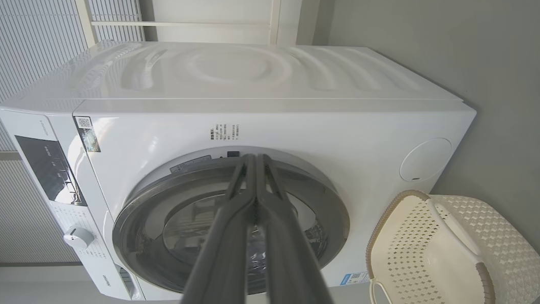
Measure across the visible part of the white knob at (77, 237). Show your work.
Actual size ~ 5.3 cm
Edges: (66, 231), (89, 243)
Size in the image = sqrt((89 - 66)**2 + (243 - 231)**2) = 26 px
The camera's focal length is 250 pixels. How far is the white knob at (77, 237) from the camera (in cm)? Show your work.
Distance = focal length * actual size / size in the image = 250 * 5.3 / 26 = 51.0 cm
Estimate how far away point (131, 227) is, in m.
0.46
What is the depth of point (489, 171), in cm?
44.4
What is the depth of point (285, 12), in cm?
125.2
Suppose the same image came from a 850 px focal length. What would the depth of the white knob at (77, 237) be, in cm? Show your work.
Distance = focal length * actual size / size in the image = 850 * 5.3 / 26 = 173.3 cm
